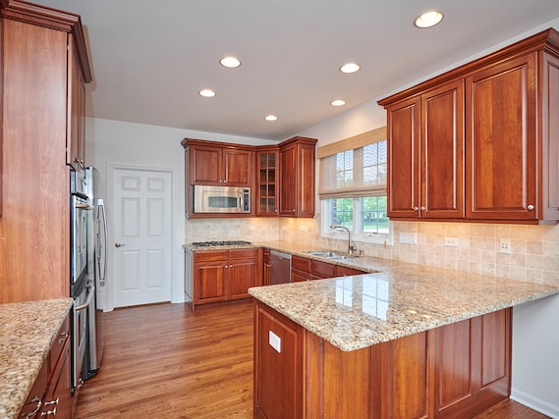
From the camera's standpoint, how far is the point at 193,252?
14.1 ft

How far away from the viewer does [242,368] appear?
2741mm

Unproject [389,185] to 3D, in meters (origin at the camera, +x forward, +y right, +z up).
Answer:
(2.81, 0.98, 0.21)

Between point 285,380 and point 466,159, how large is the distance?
1852 millimetres

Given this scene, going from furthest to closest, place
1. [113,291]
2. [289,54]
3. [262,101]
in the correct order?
[113,291] → [262,101] → [289,54]

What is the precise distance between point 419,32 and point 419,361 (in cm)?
213

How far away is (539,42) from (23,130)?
2.94m

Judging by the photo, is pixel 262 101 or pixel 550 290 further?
pixel 262 101

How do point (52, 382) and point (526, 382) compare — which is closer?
point (52, 382)

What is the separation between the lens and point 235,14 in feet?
6.50

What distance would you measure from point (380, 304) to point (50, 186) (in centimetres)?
191

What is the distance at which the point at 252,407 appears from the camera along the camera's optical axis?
2.13 metres

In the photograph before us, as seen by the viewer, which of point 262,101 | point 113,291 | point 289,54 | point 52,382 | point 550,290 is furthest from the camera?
point 113,291

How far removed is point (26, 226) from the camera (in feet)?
5.51

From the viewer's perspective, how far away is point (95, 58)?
2.53 metres

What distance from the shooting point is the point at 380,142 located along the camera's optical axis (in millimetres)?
3429

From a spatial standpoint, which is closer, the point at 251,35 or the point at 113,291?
the point at 251,35

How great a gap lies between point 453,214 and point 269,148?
3.15 metres

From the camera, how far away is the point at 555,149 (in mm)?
1942

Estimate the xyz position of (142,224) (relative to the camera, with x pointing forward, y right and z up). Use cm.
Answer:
(454, -198, -21)

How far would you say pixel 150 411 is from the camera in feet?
7.02

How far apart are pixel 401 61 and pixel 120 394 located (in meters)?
3.42

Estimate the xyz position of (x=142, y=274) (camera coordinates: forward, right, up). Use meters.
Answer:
(4.55, -1.99, -0.94)
